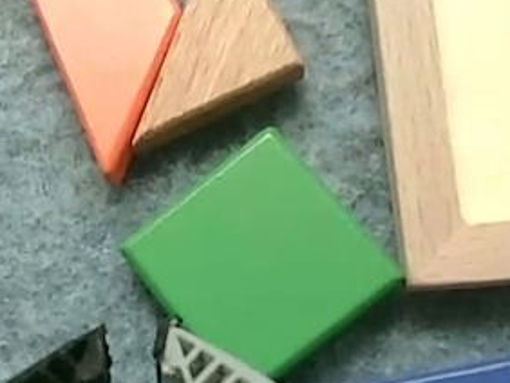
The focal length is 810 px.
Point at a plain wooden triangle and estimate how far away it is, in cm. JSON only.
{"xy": [232, 53], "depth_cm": 14.8}
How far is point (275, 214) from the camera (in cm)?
14.1
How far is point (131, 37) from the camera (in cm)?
15.2
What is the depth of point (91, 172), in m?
0.158
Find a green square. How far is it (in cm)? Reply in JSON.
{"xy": [259, 261], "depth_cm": 14.0}
